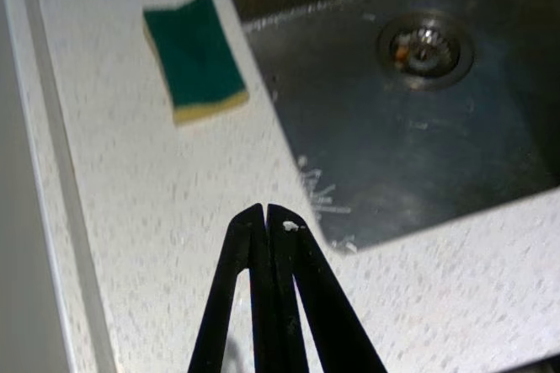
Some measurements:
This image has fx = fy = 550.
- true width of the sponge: 0.05 meters
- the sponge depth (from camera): 0.41 meters
